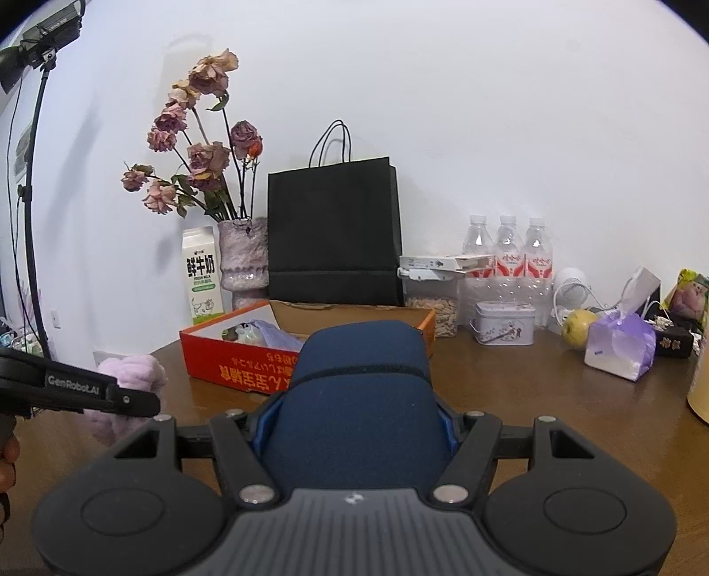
- Which is the far one, pixel (509,402) or pixel (244,113)?
- pixel (244,113)
- Report the depth value at pixel (443,185). (in centimeters) Roughly is fine. Write numbers in words.
- sixty-one centimetres
- If I'm looking through this camera, how far away is pixel (572,165) in centimeters? Roughly is fine. Write numbers in words.
- fifty-two centimetres
- Estimate the distance between the camera and pixel (397,148). (in centimeters) Roughly is fine. Write numbers in words.
- sixty-one centimetres
- What's the range from the camera to pixel (272,216) in centimeters? Roughly is fine. Write numbers in words.
- sixty centimetres
- Quick one: depth of pixel (437,55) in centimeters? Roughly is fine. Write numbers in words.
- fifty-three centimetres
